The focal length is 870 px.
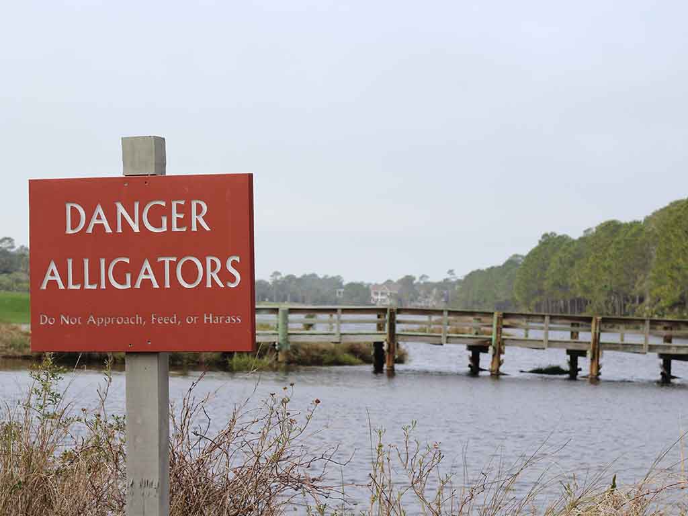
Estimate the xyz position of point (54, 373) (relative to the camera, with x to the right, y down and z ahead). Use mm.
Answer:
(-2039, 810, 6125)

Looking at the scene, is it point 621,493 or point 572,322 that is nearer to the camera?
point 621,493

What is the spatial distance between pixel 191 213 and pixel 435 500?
2.45 meters

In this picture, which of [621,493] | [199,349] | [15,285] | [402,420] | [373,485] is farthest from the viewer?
[15,285]

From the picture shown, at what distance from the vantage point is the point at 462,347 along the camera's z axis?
41.6 metres

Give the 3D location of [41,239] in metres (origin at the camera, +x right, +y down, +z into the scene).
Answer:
(-1.42, -0.09, 4.10)

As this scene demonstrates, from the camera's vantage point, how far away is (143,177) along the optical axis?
4.05 meters

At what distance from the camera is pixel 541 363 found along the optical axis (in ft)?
105

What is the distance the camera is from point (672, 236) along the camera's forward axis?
222 feet

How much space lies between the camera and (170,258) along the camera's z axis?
402 centimetres

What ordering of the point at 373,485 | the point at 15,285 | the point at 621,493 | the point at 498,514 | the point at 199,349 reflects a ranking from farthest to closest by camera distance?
the point at 15,285 → the point at 373,485 → the point at 498,514 → the point at 621,493 → the point at 199,349

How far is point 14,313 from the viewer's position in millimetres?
42094

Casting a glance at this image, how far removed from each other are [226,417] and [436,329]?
137ft

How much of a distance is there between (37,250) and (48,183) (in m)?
0.33

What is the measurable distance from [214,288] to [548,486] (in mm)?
8315

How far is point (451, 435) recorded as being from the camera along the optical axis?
15312mm

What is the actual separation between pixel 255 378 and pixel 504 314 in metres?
7.95

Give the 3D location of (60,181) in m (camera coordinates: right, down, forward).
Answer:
(-1.34, -0.36, 4.12)

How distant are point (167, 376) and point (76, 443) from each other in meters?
1.90

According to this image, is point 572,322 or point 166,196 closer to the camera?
point 166,196

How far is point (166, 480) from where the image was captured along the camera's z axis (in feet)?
13.4

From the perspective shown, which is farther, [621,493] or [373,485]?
[373,485]

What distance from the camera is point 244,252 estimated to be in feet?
13.1
